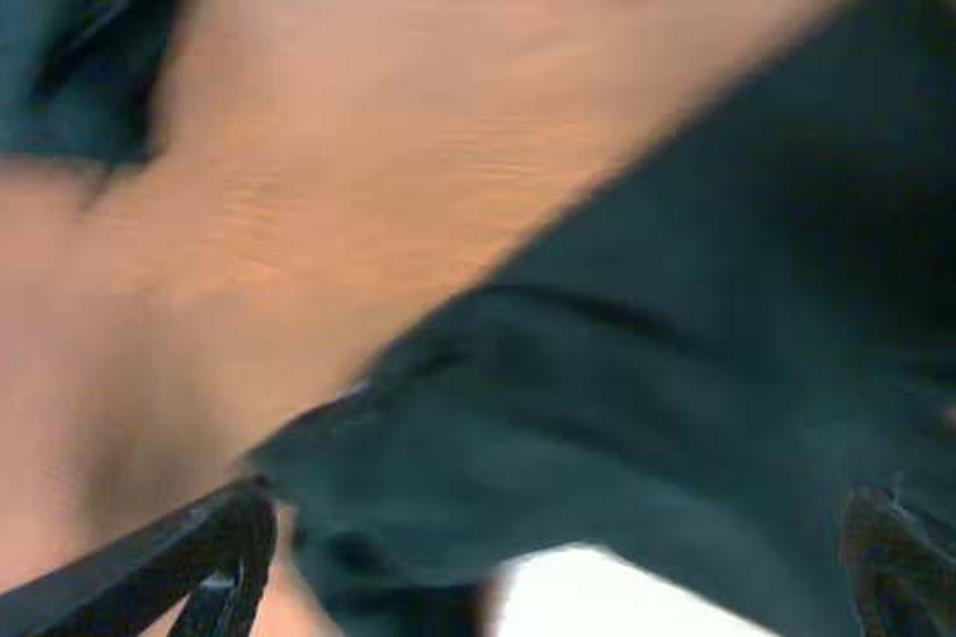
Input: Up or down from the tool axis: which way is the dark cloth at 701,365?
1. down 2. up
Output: 1.
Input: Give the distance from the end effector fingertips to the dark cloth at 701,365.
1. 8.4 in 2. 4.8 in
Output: 1.
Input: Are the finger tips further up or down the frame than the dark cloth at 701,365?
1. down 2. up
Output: 1.
